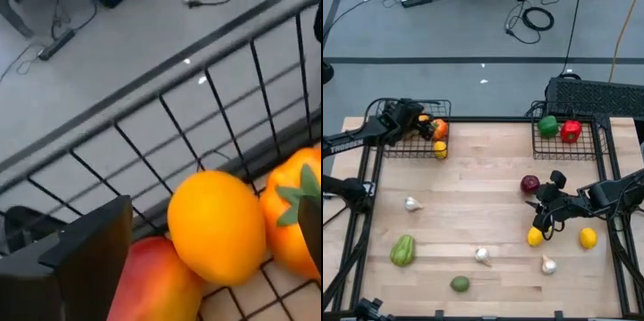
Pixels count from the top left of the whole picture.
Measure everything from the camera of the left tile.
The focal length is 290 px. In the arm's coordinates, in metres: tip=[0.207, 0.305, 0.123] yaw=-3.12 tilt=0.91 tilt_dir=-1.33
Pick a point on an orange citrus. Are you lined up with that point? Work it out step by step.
Orange citrus: pixel (217, 227)
Going straight down, the gripper lands at: (237, 248)
Error right in the picture ≈ -0.009 m
Error up in the picture ≈ 0.010 m
Picture right, in the arm's axes = (cos(yaw), sin(yaw)) = (cos(-3.12), sin(-3.12)) = (-1.000, -0.022)
Picture up, in the arm's axes = (-sin(yaw), cos(yaw)) = (0.022, -1.000)
Move = error right · picture right + error up · picture up = -0.009 · (-1.000, -0.022) + 0.010 · (0.022, -1.000) = (0.009, -0.010) m
Goal = tip + move = (0.207, 0.305) + (0.009, -0.010) = (0.216, 0.295) m
Length of the move = √(0.009² + (-0.010)²) = 0.013 m
Lined up (within 0.02 m)? 0.013 < 0.02, so yes
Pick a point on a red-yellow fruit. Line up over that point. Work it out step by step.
Red-yellow fruit: pixel (157, 281)
Going straight down, the gripper lands at: (237, 248)
Error right in the picture ≈ -0.049 m
Error up in the picture ≈ -0.013 m
Picture right, in the arm's axes = (cos(yaw), sin(yaw)) = (cos(-3.12), sin(-3.12)) = (-1.000, -0.022)
Picture up, in the arm's axes = (-sin(yaw), cos(yaw)) = (0.022, -1.000)
Move = error right · picture right + error up · picture up = -0.049 · (-1.000, -0.022) + (-0.013) · (0.022, -1.000) = (0.049, 0.014) m
Goal = tip + move = (0.207, 0.305) + (0.049, 0.014) = (0.256, 0.319) m
Length of the move = √(0.049² + 0.014²) = 0.051 m
Lined up to begin with (within 0.02 m)? 0.051 ≥ 0.02, so no
